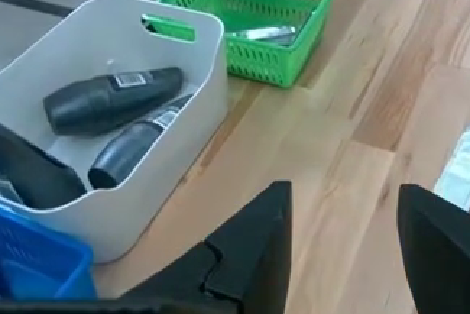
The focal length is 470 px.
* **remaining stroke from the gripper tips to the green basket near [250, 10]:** 0.417 m.
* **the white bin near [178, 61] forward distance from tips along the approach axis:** 0.316 m.
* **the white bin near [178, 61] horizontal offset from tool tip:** 0.123 m left.
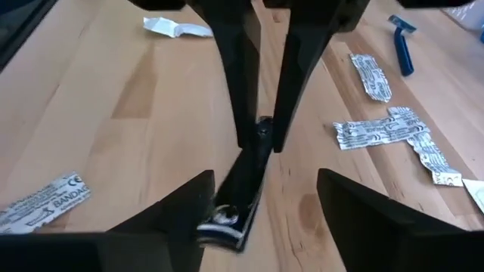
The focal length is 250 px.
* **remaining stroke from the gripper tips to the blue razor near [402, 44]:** 0.241 m.
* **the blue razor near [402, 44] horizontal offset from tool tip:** 0.191 m right.
